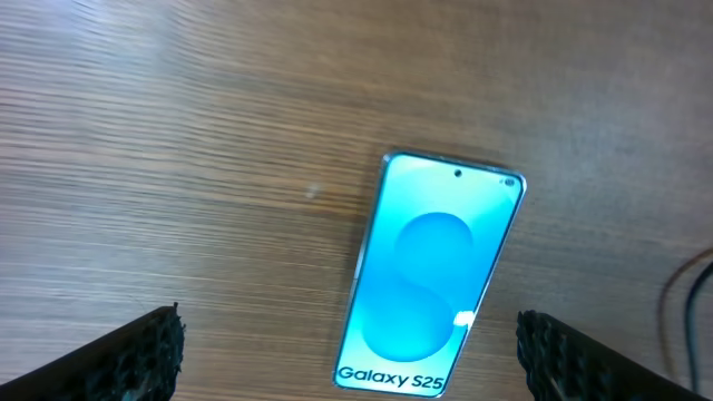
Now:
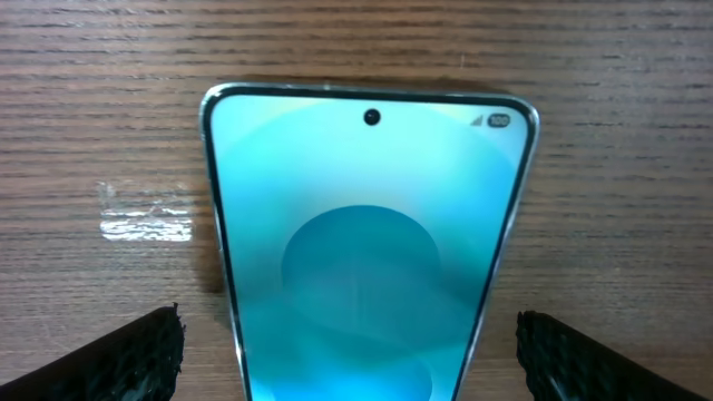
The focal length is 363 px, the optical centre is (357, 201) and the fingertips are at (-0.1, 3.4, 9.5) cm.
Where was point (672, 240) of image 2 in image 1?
[582, 255]
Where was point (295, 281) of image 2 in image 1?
[400, 248]
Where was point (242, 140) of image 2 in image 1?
[398, 176]
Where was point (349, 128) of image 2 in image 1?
[447, 177]
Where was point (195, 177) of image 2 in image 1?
[359, 188]
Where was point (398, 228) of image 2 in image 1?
[456, 228]
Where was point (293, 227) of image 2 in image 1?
[408, 220]
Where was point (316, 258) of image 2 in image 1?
[413, 240]
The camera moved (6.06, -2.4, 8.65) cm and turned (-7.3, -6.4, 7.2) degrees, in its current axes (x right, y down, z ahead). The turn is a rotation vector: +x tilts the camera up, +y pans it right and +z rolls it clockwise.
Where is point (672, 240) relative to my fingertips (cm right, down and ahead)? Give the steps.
In image 1: (582, 255)
Lens distortion: small
With the camera's turn undone = (582, 255) rotated by (7.3, 6.4, -7.2) degrees = (643, 178)
Disparity in y = 178 - 240 = -62 px
Pixels from centre = 178 - 201 = -23 px
Depth = (focal length * move down - pixels from centre * move ahead) / disparity = (363 * (-2.4) - (-23) * 8.65) / (-62) = (-871.2 - (-198.95)) / (-62) = -672.25 / (-62) = 10.8 cm
Right of the camera = (x - centre x) * depth / focal length = (672 - 357) * 10.8 / 363 = 9.4 cm
Down from the camera = (y - centre y) * depth / focal length = (240 - 201) * 10.8 / 363 = 1.2 cm
From the fingertips = (right, down, depth) - fingertips = (9.4, 1.2, 10.8) - (-0.1, 3.4, 9.5) = (9.5, -2.2, 1.3) cm
Would the fingertips close on that exact spot? no
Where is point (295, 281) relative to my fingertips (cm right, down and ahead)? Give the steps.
In image 1: (400, 248)
Lens distortion: small
With the camera's turn undone = (400, 248) rotated by (7.3, 6.4, -7.2) degrees = (444, 194)
Disparity in x = 444 - 295 = 149 px
Pixels from centre = 444 - 357 = 87 px
Depth = (focal length * move right - pixels from centre * move ahead) / disparity = (363 * 6.06 - 87 * 8.65) / 149 = (2199.78 - 752.55) / 149 = 1447.23 / 149 = 9.7 cm
Right of the camera = (x - centre x) * depth / focal length = (295 - 357) * 9.7 / 363 = -1.7 cm
Down from the camera = (y - centre y) * depth / focal length = (281 - 201) * 9.7 / 363 = 2.1 cm
From the fingertips = (right, down, depth) - fingertips = (-1.7, 2.1, 9.7) - (-0.1, 3.4, 9.5) = (-1.6, -1.3, 0.2) cm
Would the fingertips close on that exact spot? maybe
